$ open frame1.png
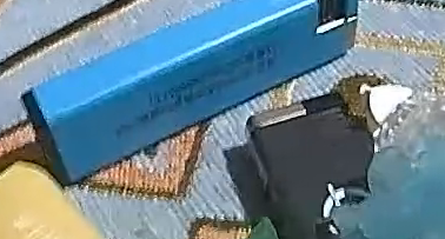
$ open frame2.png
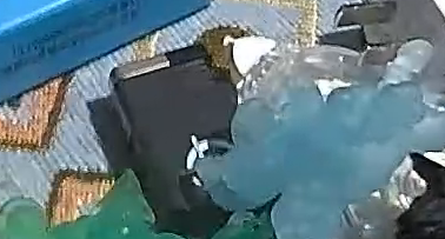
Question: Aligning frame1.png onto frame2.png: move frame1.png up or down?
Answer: Up.

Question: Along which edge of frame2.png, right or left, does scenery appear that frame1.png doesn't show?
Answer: Right.

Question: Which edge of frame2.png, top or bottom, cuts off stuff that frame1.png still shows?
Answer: Top.

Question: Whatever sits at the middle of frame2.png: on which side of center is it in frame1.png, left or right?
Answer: Right.

